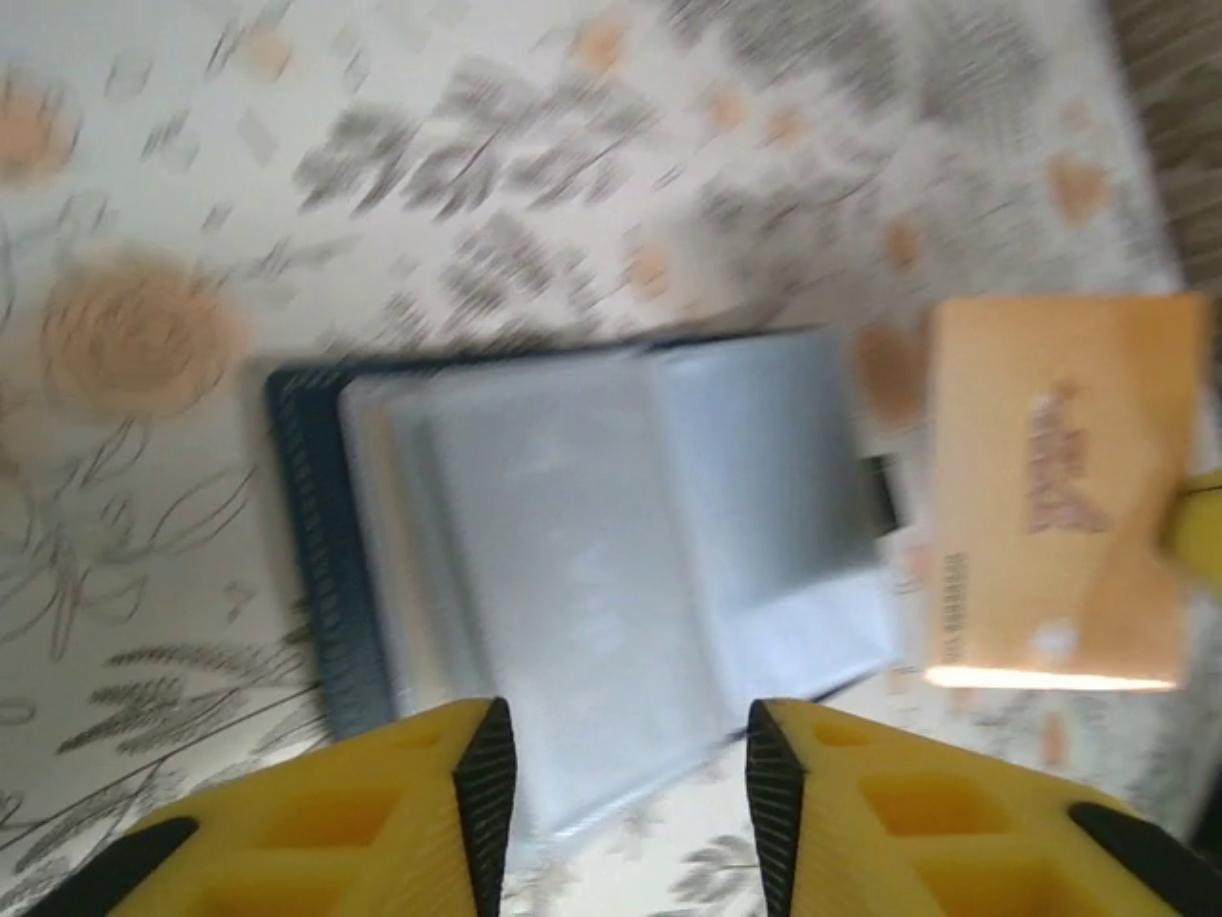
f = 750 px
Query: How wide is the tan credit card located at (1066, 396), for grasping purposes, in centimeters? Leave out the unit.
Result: 4.9
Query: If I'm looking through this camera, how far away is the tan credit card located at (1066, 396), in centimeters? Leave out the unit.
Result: 15.7
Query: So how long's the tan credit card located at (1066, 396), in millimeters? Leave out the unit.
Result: 84
